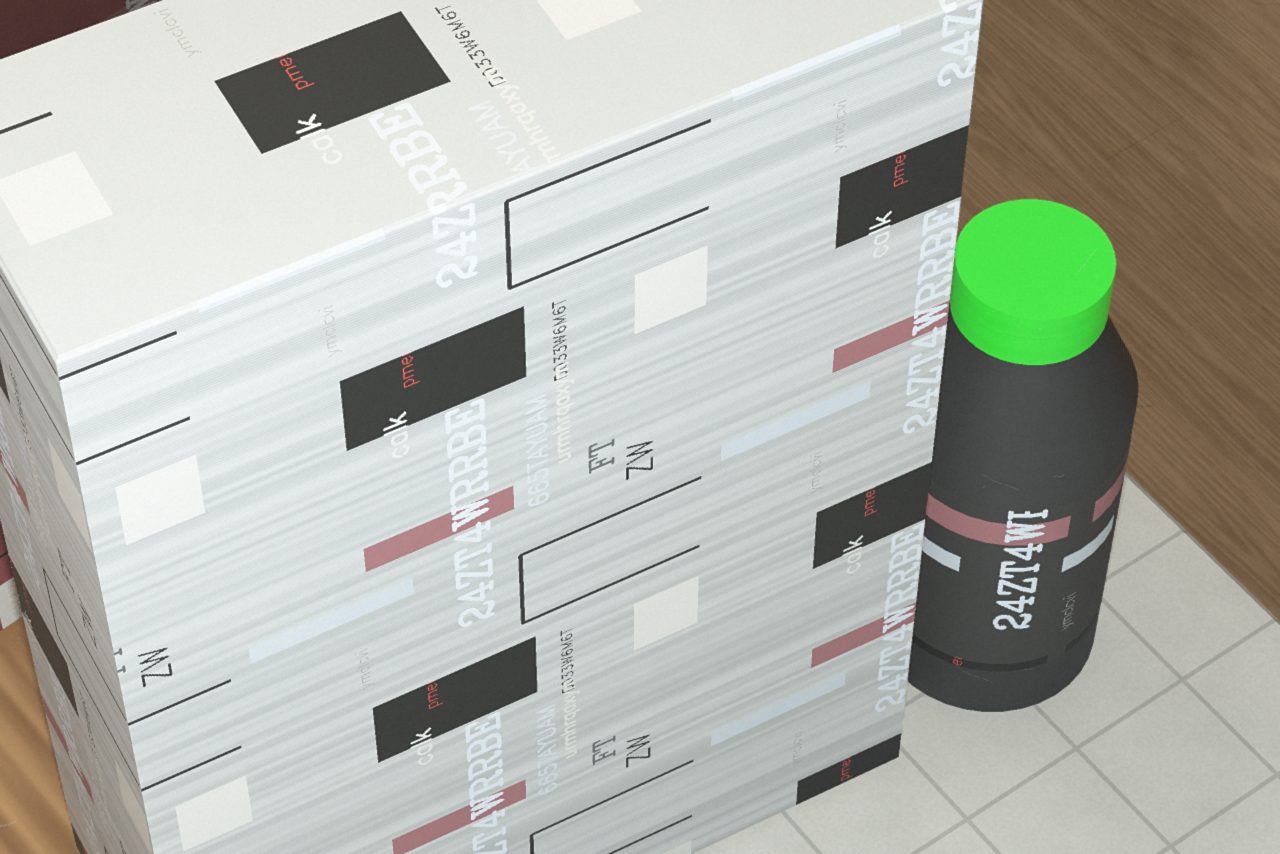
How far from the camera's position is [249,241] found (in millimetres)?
516

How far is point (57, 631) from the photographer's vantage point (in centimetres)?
60.9

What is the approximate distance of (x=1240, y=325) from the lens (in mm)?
1775

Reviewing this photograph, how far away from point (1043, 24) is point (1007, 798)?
48.79 inches

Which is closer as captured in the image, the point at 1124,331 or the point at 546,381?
the point at 546,381

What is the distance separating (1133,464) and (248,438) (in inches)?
48.03

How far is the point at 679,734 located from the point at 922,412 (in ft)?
0.278

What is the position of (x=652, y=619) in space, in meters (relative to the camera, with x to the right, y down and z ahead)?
(0.002, 0.035, 0.633)

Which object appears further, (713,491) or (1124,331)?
(1124,331)

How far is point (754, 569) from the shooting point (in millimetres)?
638

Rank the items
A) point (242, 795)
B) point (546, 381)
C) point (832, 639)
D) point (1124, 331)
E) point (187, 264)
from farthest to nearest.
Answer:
point (1124, 331)
point (832, 639)
point (242, 795)
point (546, 381)
point (187, 264)

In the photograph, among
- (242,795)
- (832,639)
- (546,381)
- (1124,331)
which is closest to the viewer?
(546,381)

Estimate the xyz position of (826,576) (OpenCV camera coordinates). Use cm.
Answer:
(3.5, 2.8, 65.3)

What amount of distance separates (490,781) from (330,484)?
4.26 inches

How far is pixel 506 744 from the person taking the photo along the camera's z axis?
0.639 metres

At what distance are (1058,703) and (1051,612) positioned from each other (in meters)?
0.033

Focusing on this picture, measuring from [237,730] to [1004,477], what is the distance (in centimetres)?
16.2

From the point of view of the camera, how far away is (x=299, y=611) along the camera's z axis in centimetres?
57.6

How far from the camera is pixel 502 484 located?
579mm

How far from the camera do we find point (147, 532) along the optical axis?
0.541 meters

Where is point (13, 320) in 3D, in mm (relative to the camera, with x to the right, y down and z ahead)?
(-94, -16, 522)

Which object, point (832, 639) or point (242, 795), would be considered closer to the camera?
point (242, 795)

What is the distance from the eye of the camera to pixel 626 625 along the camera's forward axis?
63.0 centimetres
